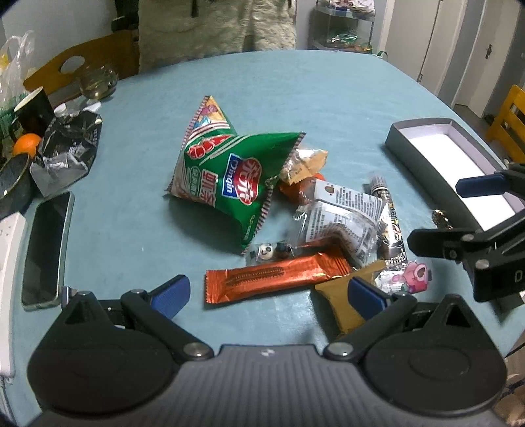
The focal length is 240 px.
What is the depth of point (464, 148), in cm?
31.5
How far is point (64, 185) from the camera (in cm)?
25.8
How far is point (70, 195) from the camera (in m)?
0.244
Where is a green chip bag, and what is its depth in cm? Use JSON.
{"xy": [228, 171], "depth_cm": 18.2}
